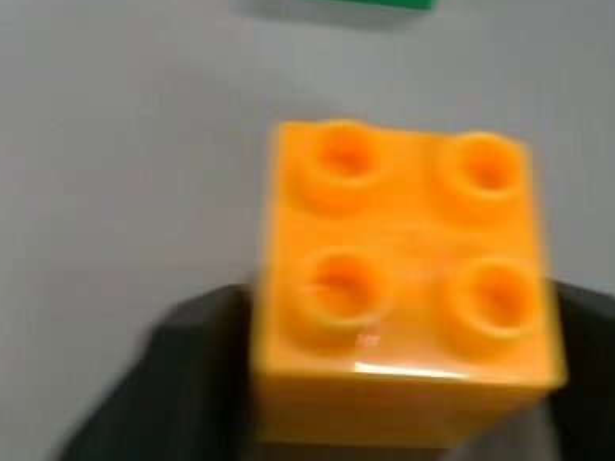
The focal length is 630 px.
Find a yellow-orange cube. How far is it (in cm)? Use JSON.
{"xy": [404, 325], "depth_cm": 7.5}
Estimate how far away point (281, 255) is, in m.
0.08
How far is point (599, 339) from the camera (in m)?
0.08
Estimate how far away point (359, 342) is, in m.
0.07
